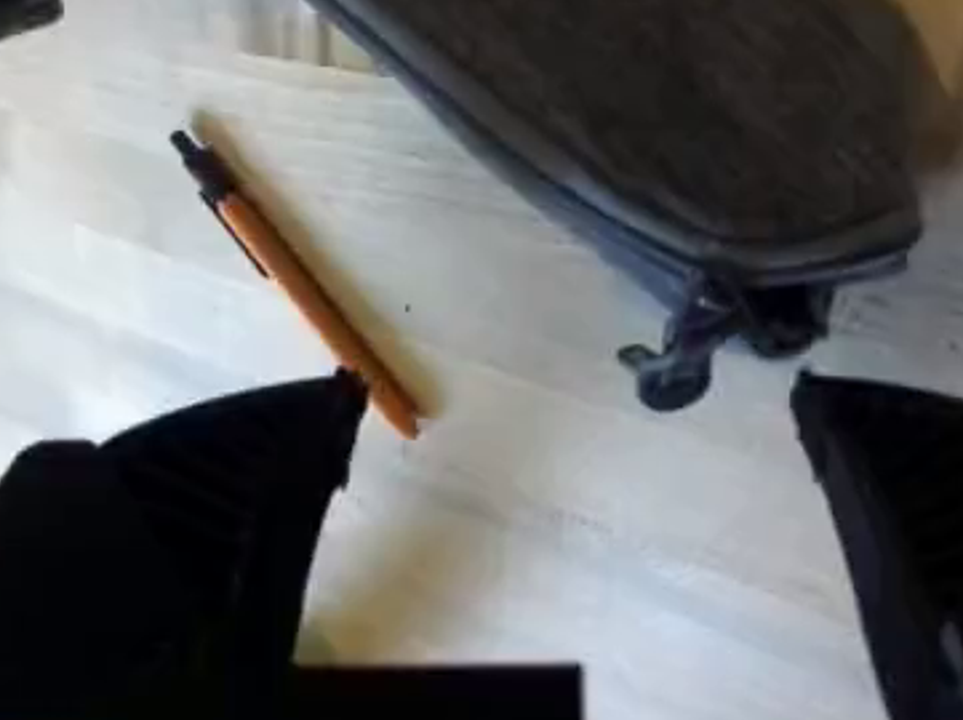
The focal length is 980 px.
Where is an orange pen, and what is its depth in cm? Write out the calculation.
Pixel: (273, 257)
Edges: (175, 133), (416, 436)
Size in the image = √((416 − 175)² + (436 − 133)²) = 387 px
Physical size ≈ 14.7 cm
Depth = focal length × physical size ÷ size in the image = 980 × 14.7 ÷ 387 = 37.2 cm
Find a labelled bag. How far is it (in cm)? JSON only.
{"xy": [670, 68], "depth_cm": 18.9}
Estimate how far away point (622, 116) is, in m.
0.18
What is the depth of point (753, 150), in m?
0.19
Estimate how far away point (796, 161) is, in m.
0.19
